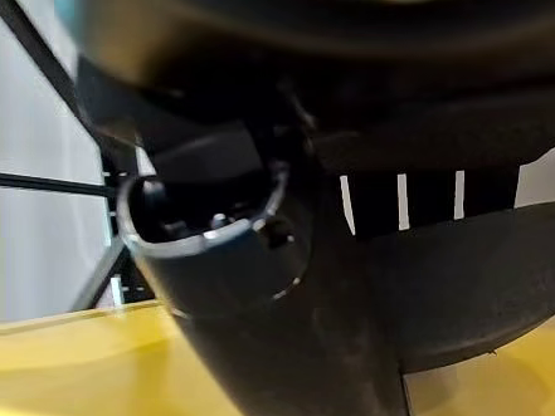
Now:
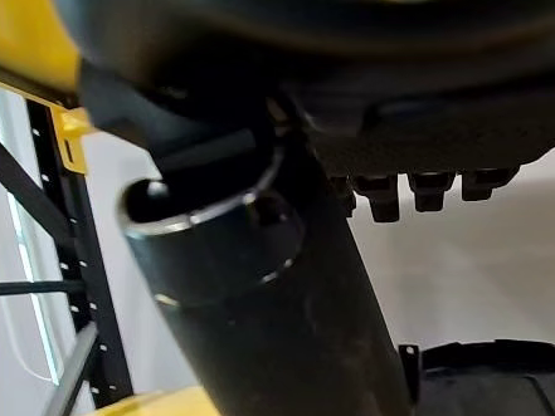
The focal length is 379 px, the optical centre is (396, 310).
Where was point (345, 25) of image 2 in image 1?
on the gripper
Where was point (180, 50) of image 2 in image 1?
on the gripper
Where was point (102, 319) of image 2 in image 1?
hidden
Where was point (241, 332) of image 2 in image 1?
on the gripper
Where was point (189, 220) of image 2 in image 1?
on the gripper
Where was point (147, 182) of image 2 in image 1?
on the gripper
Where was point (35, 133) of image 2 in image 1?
hidden
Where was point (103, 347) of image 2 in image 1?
hidden
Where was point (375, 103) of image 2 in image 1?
on the gripper
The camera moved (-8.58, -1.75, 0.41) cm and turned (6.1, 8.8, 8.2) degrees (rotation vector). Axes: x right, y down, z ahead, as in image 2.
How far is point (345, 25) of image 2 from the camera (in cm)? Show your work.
Match in image 1: it moves with the camera, so can't triangulate
Depth ≈ 4.2 cm
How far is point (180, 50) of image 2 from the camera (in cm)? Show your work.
Match in image 1: it moves with the camera, so can't triangulate
Depth ≈ 4.5 cm
